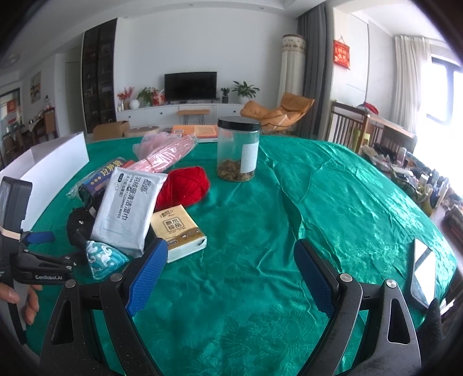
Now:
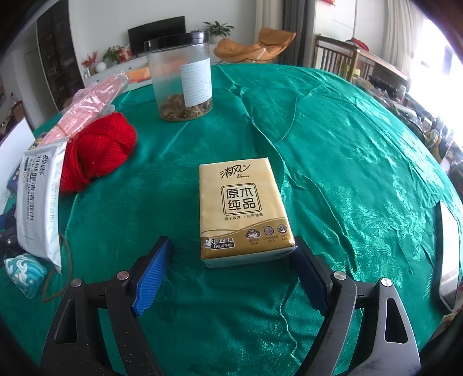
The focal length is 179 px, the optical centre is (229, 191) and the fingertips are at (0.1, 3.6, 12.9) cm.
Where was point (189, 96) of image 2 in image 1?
[244, 166]
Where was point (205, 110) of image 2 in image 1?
[251, 176]
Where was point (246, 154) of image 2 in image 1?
[279, 209]
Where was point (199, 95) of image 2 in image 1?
[249, 166]
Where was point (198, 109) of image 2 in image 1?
[247, 175]
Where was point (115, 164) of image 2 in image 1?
[194, 201]
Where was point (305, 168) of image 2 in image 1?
[313, 219]
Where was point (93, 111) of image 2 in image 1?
[173, 158]
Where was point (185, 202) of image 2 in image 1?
[246, 230]
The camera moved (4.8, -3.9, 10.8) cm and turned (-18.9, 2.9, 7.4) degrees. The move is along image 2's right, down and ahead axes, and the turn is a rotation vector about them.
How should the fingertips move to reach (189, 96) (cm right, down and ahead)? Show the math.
In image 1: (244, 166)
Lens distortion: too large to triangulate
Depth by eye ~ 19.8 cm
Right of the camera ~ -4.9 cm
Down from the camera ~ -11.9 cm
Offset = (right, down, depth) - fingertips = (-4.9, -11.9, 19.8) - (0.1, 3.6, 12.9) = (-5.0, -15.5, 6.9) cm
If I closed now, would that point be between the fingertips? no
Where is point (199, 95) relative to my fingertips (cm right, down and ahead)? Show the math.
In image 1: (249, 166)
Lens distortion: too large to triangulate
Depth by eye ~ 20.5 cm
Right of the camera ~ -3.8 cm
Down from the camera ~ -12.3 cm
Offset = (right, down, depth) - fingertips = (-3.8, -12.3, 20.5) - (0.1, 3.6, 12.9) = (-3.9, -15.9, 7.6) cm
If I closed now, would that point be between the fingertips? no
